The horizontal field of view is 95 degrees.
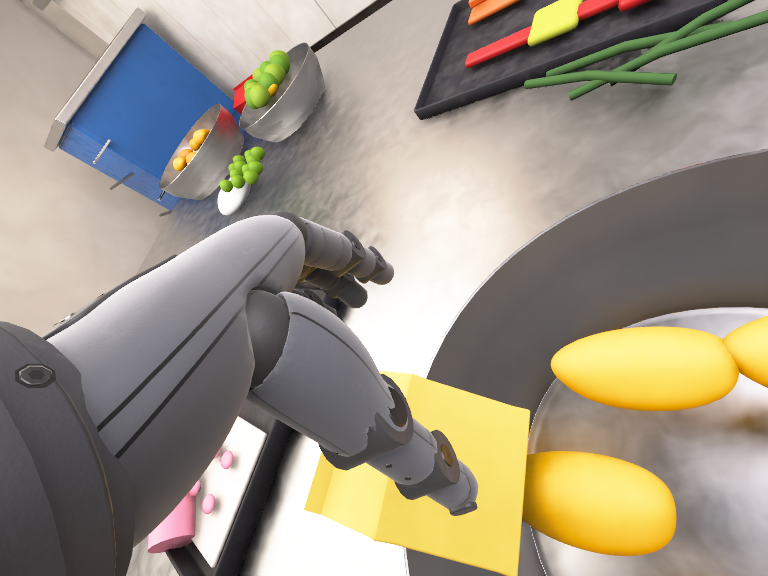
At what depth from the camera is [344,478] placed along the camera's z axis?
27.9 cm

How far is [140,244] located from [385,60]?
9.221ft

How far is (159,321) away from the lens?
0.064 meters

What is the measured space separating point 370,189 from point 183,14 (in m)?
1.943

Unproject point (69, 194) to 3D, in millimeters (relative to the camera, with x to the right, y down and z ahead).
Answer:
(-2411, -717, 2710)

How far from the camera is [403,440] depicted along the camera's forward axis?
10.4cm

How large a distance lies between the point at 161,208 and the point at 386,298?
3222 mm

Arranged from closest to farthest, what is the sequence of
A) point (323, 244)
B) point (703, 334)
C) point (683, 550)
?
1. point (323, 244)
2. point (703, 334)
3. point (683, 550)

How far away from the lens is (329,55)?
1666 mm

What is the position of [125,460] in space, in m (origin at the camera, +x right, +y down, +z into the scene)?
(-0.038, 0.025, 0.052)

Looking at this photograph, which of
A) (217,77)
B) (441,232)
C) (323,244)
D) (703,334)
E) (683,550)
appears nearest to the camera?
(323,244)

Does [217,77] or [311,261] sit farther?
[217,77]

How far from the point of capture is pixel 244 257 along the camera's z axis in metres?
0.092

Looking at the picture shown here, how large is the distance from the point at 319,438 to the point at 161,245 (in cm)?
236.6

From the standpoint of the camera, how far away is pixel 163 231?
7.144 feet

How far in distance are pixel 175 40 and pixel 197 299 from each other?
9.441 feet

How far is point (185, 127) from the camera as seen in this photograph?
218.2cm

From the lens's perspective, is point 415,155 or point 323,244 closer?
point 323,244

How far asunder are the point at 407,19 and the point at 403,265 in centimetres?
107.9

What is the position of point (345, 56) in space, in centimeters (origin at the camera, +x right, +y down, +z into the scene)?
(-16.6, -100.1, 152.8)

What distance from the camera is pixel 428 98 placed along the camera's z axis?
3.179 ft

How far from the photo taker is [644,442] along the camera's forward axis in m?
0.396
